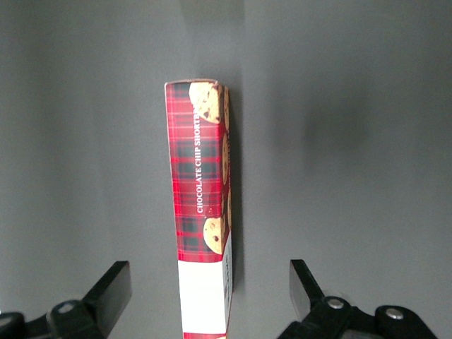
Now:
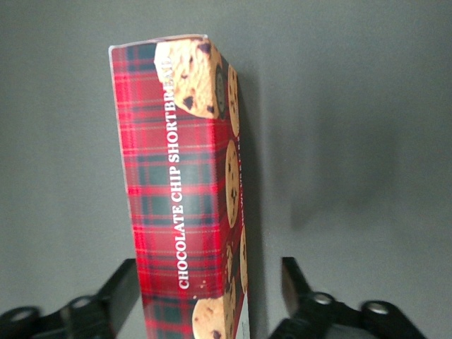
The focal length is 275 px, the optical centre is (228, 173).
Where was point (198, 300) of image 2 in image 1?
[207, 219]
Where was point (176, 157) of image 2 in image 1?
[198, 142]
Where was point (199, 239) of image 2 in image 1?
[209, 185]
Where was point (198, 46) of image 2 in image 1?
[212, 86]
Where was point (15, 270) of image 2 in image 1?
[65, 220]
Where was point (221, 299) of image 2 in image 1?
[219, 218]
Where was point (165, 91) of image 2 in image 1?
[194, 108]
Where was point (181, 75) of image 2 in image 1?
[203, 101]
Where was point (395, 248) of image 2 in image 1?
[324, 203]
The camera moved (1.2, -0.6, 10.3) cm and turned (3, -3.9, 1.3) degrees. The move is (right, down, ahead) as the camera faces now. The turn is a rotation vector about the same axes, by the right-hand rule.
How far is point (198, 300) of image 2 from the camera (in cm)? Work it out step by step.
Match in image 1: (207, 219)
Lens distortion: small
With the camera's turn undone = (207, 219) rotated by (-3, 3.9, -1.3) degrees = (227, 234)
Disparity in y = 234 - 300 = -66 px
Pixels from centre = 234 - 173 = 61 px
Depth = (focal length · move down - pixels from centre · move ahead) / disparity = (275 · (-0.6) - 61 · 10.3) / (-66) = (-165 - 628.3) / (-66) = -793.3 / (-66) = 12.0 cm
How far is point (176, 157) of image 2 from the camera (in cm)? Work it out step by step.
Match in image 1: (198, 142)
Lens distortion: small
With the camera's turn undone = (198, 142) rotated by (-3, 3.9, -1.3) degrees = (216, 157)
Disparity in x = 216 - 176 = 40 px
Pixels from centre = 216 - 228 = -12 px
Depth = (focal length · move right - pixels from centre · move ahead) / disparity = (275 · 1.2 - (-12) · 10.3) / 40 = (330 - (-123.6)) / 40 = 453.6 / 40 = 11.3 cm
